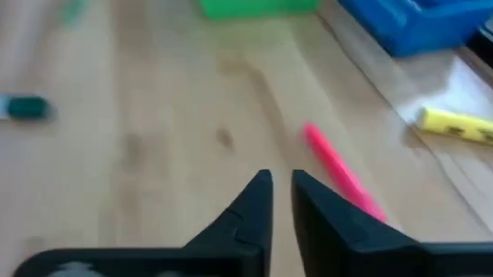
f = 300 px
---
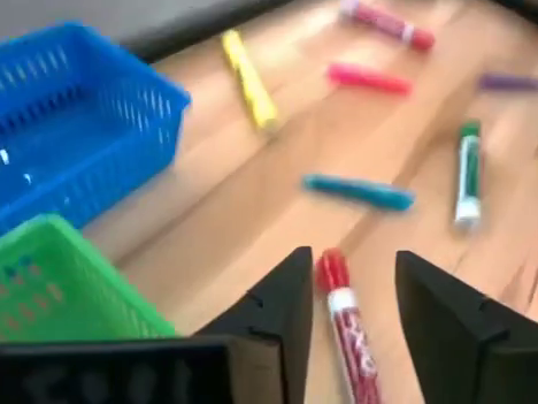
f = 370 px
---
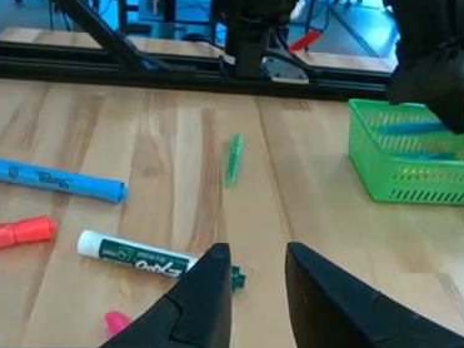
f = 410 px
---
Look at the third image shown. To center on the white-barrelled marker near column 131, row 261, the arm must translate left.
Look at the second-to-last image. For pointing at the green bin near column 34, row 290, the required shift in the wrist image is down.
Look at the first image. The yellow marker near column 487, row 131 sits 201 mm from the gripper's fingertips.
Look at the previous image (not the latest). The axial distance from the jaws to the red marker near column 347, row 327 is 79 mm.
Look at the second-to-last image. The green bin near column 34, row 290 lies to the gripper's left.
